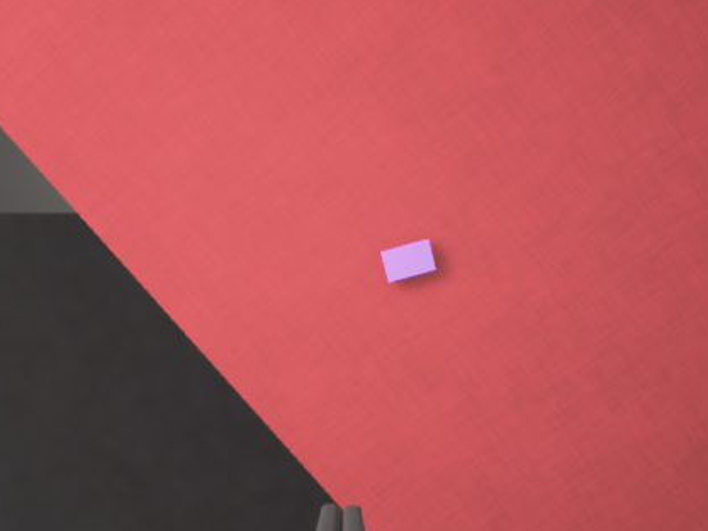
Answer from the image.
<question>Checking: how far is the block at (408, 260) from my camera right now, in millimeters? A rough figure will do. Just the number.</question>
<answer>340</answer>
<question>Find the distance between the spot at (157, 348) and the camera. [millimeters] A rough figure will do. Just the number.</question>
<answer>947</answer>
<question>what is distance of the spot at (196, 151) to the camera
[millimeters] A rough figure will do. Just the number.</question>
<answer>340</answer>
